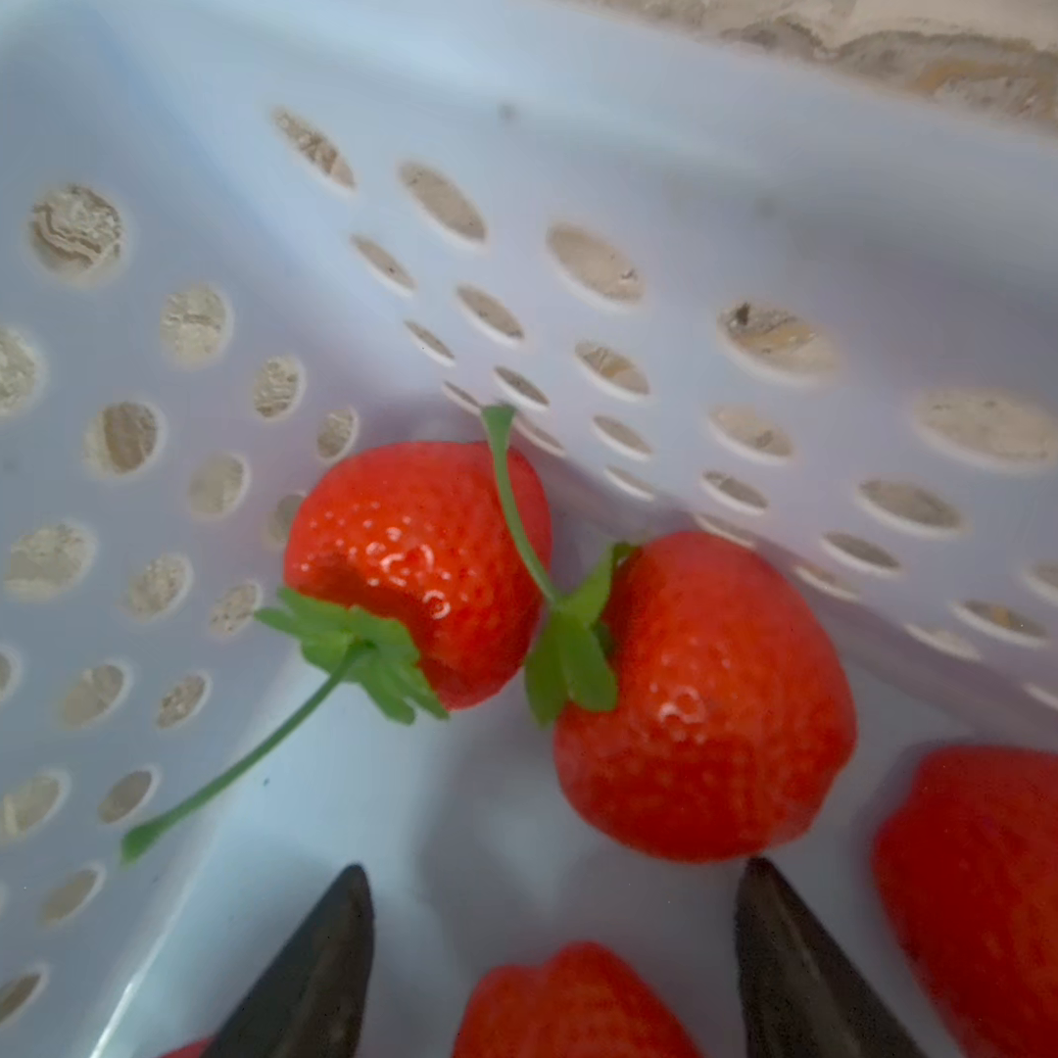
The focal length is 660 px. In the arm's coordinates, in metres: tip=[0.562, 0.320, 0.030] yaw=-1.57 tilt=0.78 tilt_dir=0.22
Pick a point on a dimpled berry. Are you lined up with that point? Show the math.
Dimpled berry: pixel (573, 1037)
Going straight down, the gripper lands at: (570, 896)
Gap right in the image: about 0.003 m
Gap up in the image: about -0.012 m
Image right, in the arm's axes = (cos(yaw), sin(yaw)) = (cos(-1.57), sin(-1.57)) = (0.001, -1.000)
Image up, in the arm's axes = (-sin(yaw), cos(yaw)) = (1.000, 0.001)
Move = gap right * image right + gap up * image up = 0.003 * (0.001, -1.000) + (-0.012) * (1.000, 0.001) = (-0.012, -0.003) m
Target = tip + move = (0.562, 0.320) + (-0.012, -0.003) = (0.550, 0.317) m
Length of the move = sqrt((-0.012)^2 + (-0.003)^2) = 0.012 m
Lined up (within 0.02 m)? 0.012 < 0.02, so yes
